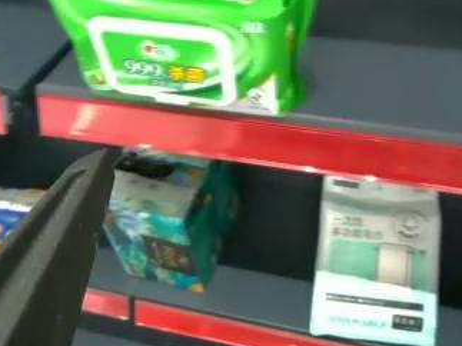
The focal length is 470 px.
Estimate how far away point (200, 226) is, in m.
0.626
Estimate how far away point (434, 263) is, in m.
0.635
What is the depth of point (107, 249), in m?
0.730
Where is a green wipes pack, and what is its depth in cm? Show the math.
Pixel: (175, 33)
Edge pixels: (67, 32), (302, 43)
Size in pixels = √((302 − 67)² + (43 − 32)²) = 235 px
Actual size ≈ 17.8 cm
Depth = focal length × actual size / size in pixels = 470 × 17.8 / 235 = 35.6 cm
